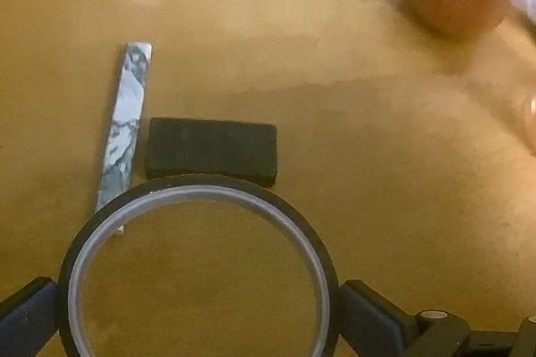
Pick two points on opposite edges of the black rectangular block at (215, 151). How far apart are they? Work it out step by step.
Physical size ≈ 6.8 cm
Edges: (145, 146), (277, 156)
Size in pixels = √((277 − 145)² + (156 − 146)²) = 132 px
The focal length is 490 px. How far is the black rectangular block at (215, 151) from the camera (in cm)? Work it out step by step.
Depth = focal length × physical size ÷ size in pixels = 490 × 6.8 ÷ 132 = 25.2 cm
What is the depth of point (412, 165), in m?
0.27
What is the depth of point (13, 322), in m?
0.11
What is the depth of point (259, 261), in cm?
24.5
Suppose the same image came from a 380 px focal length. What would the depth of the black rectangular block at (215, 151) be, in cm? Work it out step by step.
Depth = focal length × physical size ÷ size in pixels = 380 × 6.8 ÷ 132 = 19.6 cm
